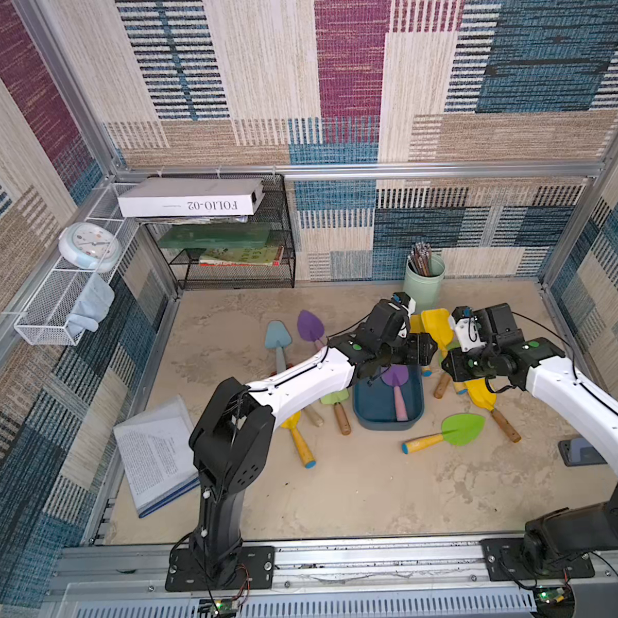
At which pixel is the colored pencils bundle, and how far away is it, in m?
(421, 256), 1.052 m
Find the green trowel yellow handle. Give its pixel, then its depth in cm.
(458, 429), 93.0 cm
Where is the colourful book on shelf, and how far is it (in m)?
(271, 257), 1.023 m
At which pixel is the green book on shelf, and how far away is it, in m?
(176, 235), 1.030 m
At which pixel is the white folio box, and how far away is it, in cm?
(170, 196), 81.3 cm
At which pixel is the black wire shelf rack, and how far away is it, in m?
(256, 250), 1.044 m
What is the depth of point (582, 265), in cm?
109.8
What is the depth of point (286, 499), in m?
0.836
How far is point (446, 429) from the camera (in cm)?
93.2
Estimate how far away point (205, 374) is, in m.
1.032
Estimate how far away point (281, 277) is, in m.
1.098
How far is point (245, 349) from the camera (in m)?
1.075
